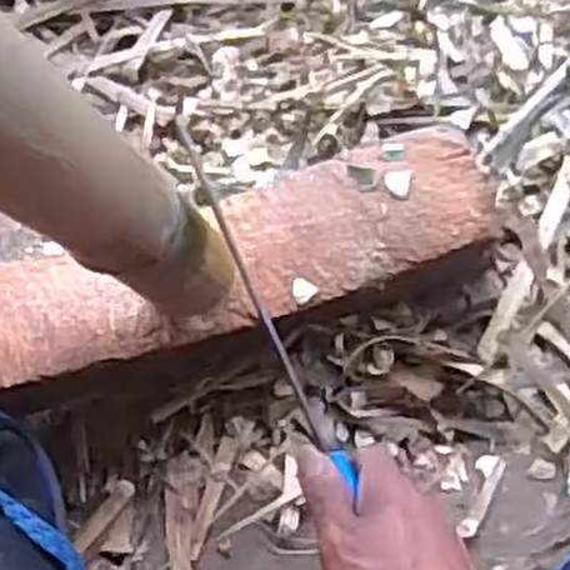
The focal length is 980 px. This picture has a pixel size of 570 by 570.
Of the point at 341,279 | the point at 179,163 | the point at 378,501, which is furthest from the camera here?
the point at 179,163

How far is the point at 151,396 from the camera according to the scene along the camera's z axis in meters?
0.768

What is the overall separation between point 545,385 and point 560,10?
38.2cm

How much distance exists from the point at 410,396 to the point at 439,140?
0.639 ft

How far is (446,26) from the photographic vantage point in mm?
930

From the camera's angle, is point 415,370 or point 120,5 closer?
point 415,370

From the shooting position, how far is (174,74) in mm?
923

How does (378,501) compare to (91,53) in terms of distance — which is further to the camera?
(91,53)

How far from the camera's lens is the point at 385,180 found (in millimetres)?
735

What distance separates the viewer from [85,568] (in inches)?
27.31

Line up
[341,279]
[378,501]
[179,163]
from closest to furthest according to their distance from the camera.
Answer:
[378,501] → [341,279] → [179,163]

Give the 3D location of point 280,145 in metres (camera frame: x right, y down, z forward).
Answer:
(-0.004, -0.120, 0.855)

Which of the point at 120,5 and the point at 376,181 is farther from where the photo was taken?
the point at 120,5

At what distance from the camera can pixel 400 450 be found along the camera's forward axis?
0.764m

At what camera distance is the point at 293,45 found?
0.925m

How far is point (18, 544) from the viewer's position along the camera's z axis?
660 mm

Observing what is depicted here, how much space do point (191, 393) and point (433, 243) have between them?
21.4 cm

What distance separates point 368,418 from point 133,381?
18.8cm

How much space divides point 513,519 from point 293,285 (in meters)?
0.238

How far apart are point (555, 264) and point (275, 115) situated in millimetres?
270

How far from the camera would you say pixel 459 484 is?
0.750m

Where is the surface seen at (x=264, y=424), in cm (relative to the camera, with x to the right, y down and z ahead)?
(-1.6, 10.9, 76.0)

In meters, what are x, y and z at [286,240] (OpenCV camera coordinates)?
(0.001, -0.033, 0.730)
